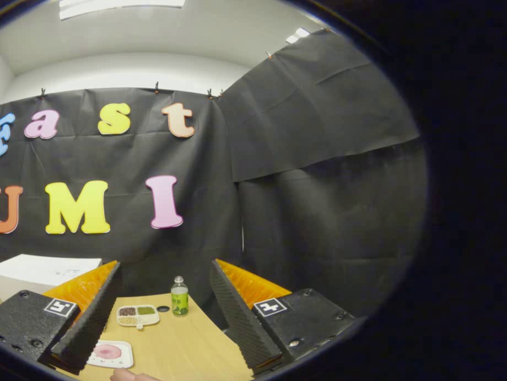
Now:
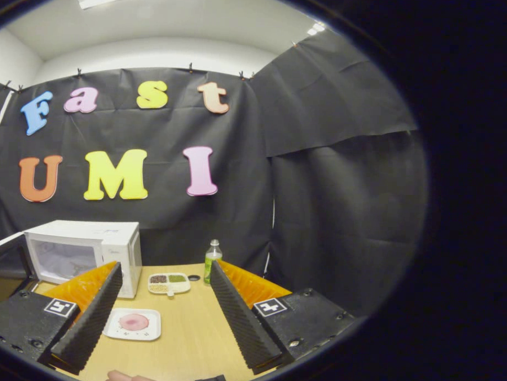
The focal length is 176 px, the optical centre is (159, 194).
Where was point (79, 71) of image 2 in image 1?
[43, 91]
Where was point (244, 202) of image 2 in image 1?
[211, 229]
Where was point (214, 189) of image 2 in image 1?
[179, 221]
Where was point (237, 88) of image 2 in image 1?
[204, 108]
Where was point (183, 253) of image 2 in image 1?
[149, 286]
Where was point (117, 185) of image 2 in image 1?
[78, 218]
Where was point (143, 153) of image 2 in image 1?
[104, 184]
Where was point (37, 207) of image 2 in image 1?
[2, 239]
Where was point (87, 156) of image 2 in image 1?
[47, 188]
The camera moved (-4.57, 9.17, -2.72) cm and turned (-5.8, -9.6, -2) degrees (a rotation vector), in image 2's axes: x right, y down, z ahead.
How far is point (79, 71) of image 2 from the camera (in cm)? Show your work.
Same point in image 1: (43, 91)
Lens distortion: too large to triangulate
Depth ≈ 84.9 cm
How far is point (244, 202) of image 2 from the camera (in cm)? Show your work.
Same point in image 1: (211, 229)
Lens distortion: too large to triangulate
Depth ≈ 91.6 cm
